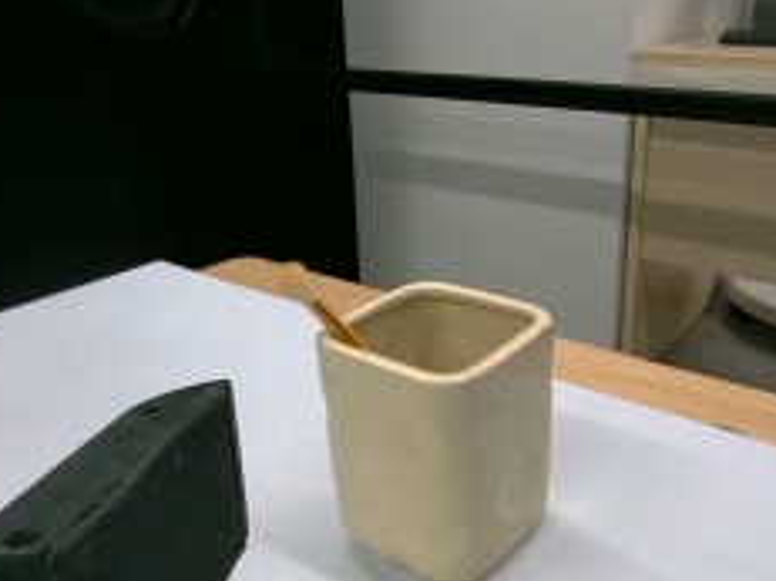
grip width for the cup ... 0.094 m
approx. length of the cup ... 0.133 m
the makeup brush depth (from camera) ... 0.301 m
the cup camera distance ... 0.265 m
